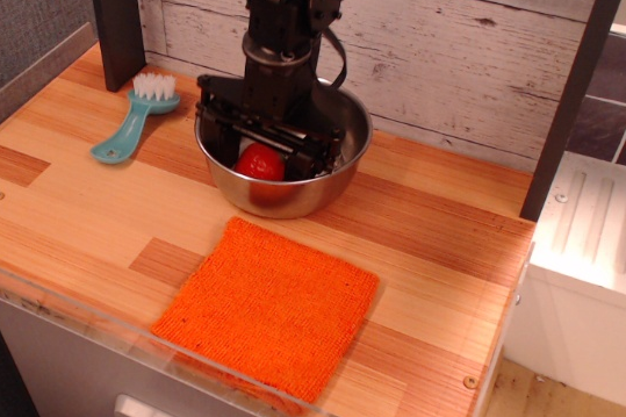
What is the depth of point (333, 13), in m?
0.40
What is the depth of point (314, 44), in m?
0.42
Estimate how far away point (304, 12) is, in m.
0.38
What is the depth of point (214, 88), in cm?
44.5
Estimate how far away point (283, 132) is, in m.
0.45
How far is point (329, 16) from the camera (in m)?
0.40
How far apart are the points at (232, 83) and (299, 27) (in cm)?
7.7
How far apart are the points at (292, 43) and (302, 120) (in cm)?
5.7
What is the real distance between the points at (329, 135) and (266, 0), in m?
0.09
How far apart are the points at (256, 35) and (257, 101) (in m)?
0.04
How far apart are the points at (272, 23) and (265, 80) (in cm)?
3.8
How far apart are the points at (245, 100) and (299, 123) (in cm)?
3.6
